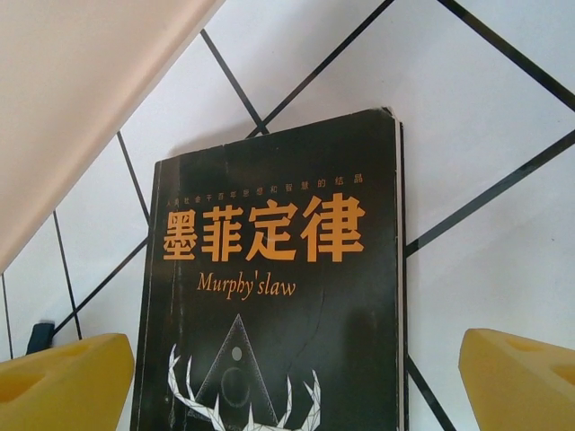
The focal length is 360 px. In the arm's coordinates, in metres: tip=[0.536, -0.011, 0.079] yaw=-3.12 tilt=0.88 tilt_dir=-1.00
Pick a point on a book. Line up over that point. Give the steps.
Book: at (278, 287)
Going straight down, the gripper lands at: (363, 338)
Offset right in the image ≈ -0.037 m
Offset up in the image ≈ 0.021 m
Image right, in the arm's axes = (cos(yaw), sin(yaw)) = (cos(-3.12), sin(-3.12)) = (-1.000, -0.022)
Image up, in the arm's axes = (-sin(yaw), cos(yaw)) = (0.022, -1.000)
Move = offset right × image right + offset up × image up = -0.037 × (-1.000, -0.022) + 0.021 × (0.022, -1.000) = (0.037, -0.020) m
Target = tip + move = (0.536, -0.011) + (0.037, -0.020) = (0.573, -0.031) m
Length of the move = √(0.037² + (-0.020)²) = 0.042 m
Lined up to begin with (within 0.02 m)? 0.042 ≥ 0.02, so no
